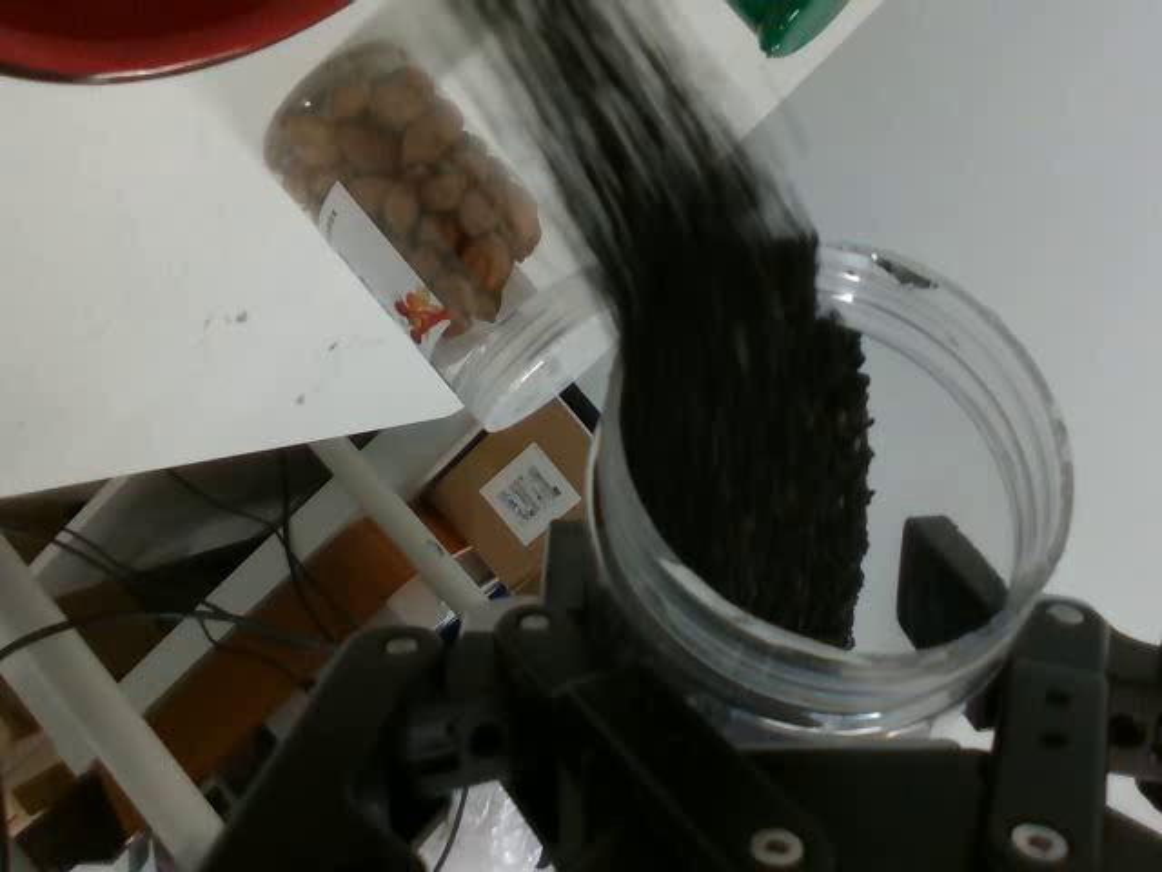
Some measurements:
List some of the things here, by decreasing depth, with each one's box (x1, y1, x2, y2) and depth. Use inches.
brown cardboard box: [428, 400, 592, 594]; 55.2 in
red bowl: [0, 0, 349, 80]; 7.2 in

